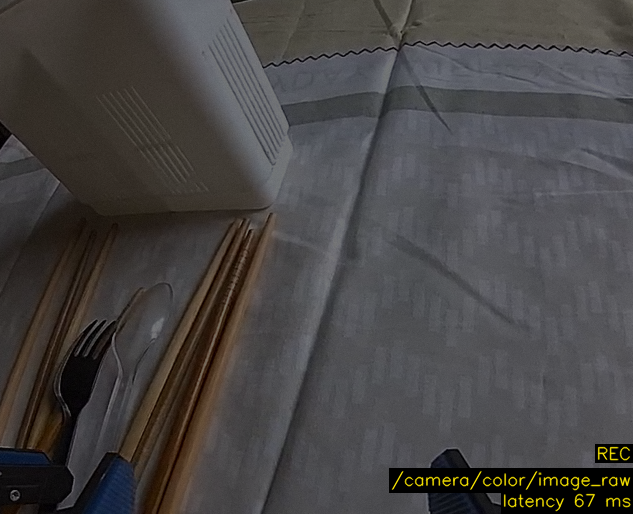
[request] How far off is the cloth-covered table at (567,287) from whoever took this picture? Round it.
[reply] It's about 8 inches away.
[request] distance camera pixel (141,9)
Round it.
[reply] I'd estimate 7 inches.
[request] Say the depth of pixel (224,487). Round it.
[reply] 7 inches from the camera.
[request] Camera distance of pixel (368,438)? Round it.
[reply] Looks like 7 inches.
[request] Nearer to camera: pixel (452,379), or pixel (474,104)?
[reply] The closer one is pixel (452,379).
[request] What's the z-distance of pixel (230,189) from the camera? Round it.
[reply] It's about 10 inches away.
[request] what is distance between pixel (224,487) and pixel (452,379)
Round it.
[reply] Best guess: 4 inches.
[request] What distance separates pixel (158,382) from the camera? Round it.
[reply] Its depth is about 9 inches.
